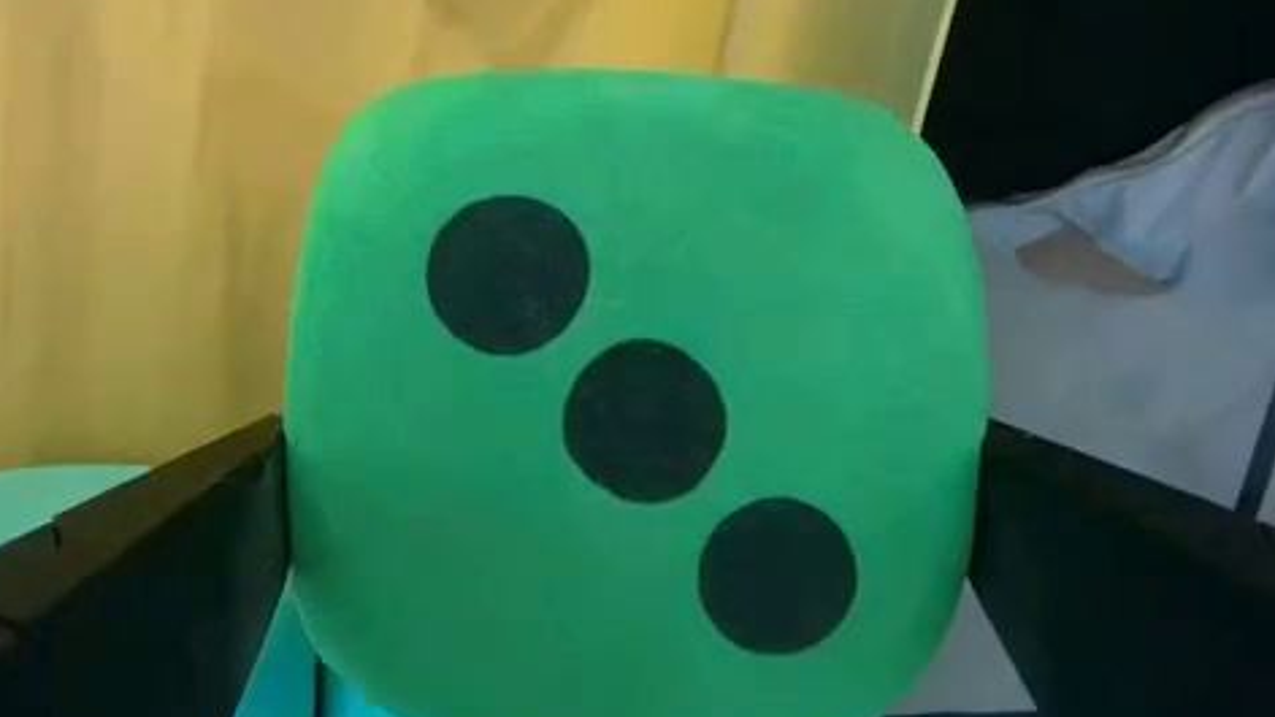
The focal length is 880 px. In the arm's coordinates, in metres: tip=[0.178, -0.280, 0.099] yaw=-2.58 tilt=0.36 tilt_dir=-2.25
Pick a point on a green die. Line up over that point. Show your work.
Green die: at (637, 396)
Spot straight below the gripper: (627, 444)
Error right in the image ≈ -0.005 m
Error up in the image ≈ 0.011 m
Image right, in the arm's axes = (cos(yaw), sin(yaw)) = (cos(-2.58), sin(-2.58)) = (-0.846, -0.533)
Image up, in the arm's axes = (-sin(yaw), cos(yaw)) = (0.533, -0.846)
Move = error right × image right + error up × image up = -0.005 × (-0.846, -0.533) + 0.011 × (0.533, -0.846) = (0.010, -0.007) m
Target = tip + move = (0.178, -0.280) + (0.010, -0.007) = (0.188, -0.287) m
Distance to move = √(0.010² + (-0.007)²) = 0.012 m
Lined up before moving (within 0.02 m)? 0.012 < 0.02, so yes
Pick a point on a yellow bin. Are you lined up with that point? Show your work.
Yellow bin: at (55, 4)
Spot straight below the gripper: (627, 444)
Error right in the image ≈ -0.076 m
Error up in the image ≈ 0.061 m
Image right, in the arm's axes = (cos(yaw), sin(yaw)) = (cos(-2.58), sin(-2.58)) = (-0.846, -0.533)
Image up, in the arm's axes = (-sin(yaw), cos(yaw)) = (0.533, -0.846)
Move = error right × image right + error up × image up = -0.076 × (-0.846, -0.533) + 0.061 × (0.533, -0.846) = (0.097, -0.011) m
Target = tip + move = (0.178, -0.280) + (0.097, -0.011) = (0.275, -0.291) m
Distance to move = √(0.097² + (-0.011)²) = 0.098 m
Lined up (within 0.02 m)? 0.098 ≥ 0.02, so no
